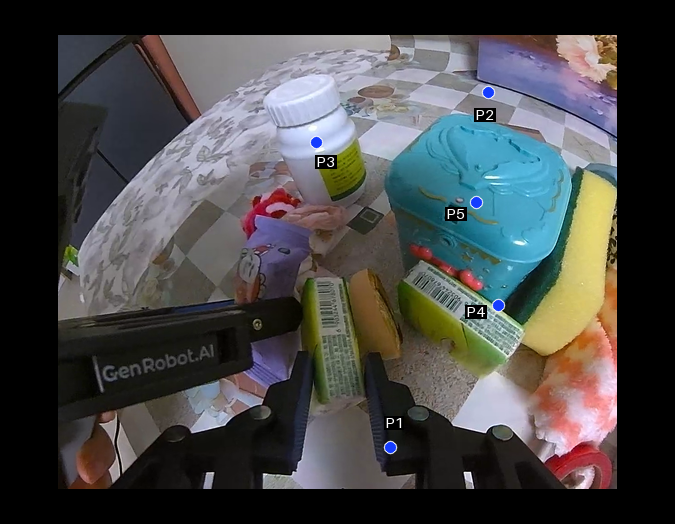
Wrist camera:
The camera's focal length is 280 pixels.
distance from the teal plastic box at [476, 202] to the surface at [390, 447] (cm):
9.0
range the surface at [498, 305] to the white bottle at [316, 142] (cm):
14.6
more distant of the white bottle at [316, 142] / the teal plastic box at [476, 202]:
white bottle
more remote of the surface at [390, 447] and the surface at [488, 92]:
surface at [488, 92]
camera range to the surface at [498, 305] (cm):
12.6
